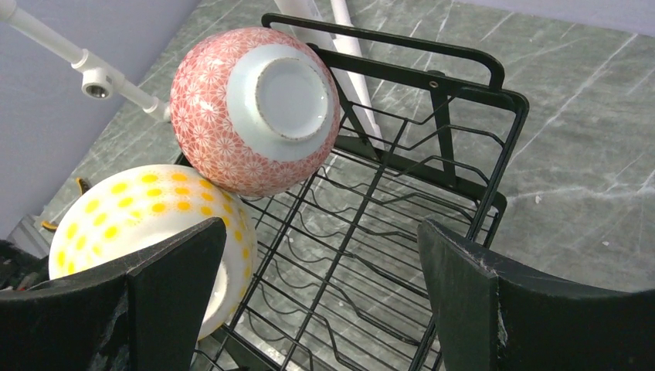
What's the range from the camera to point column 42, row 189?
66.6 centimeters
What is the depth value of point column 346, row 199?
46.0 centimeters
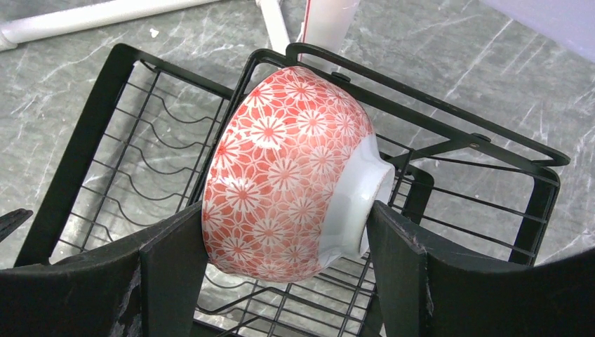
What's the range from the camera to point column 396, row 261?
9.2 centimeters
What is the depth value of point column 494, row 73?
45.4 centimeters
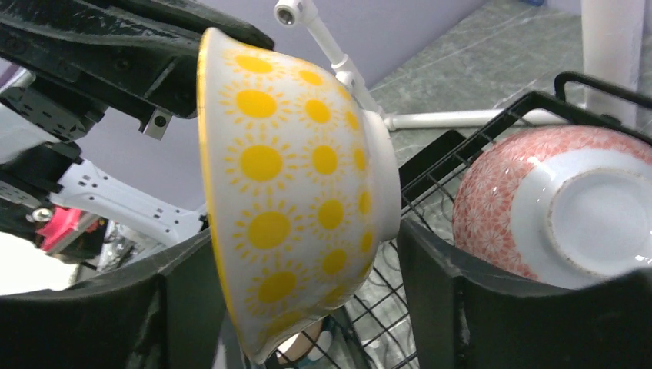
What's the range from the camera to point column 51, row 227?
124.1 centimeters
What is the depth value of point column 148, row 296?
7.5 centimeters
